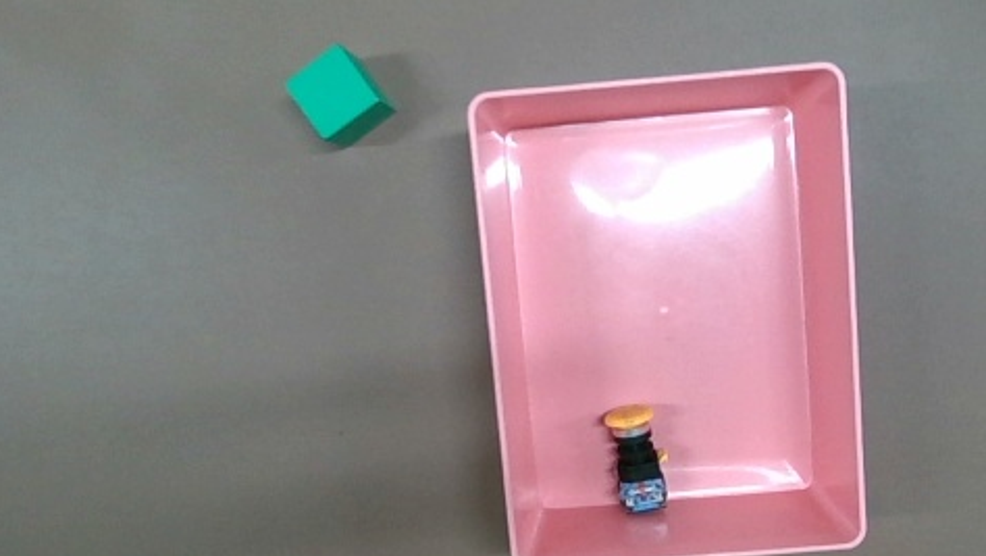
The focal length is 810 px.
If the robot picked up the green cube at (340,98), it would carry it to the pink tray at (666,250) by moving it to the right in the frame.
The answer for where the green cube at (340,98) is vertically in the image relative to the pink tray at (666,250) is up.
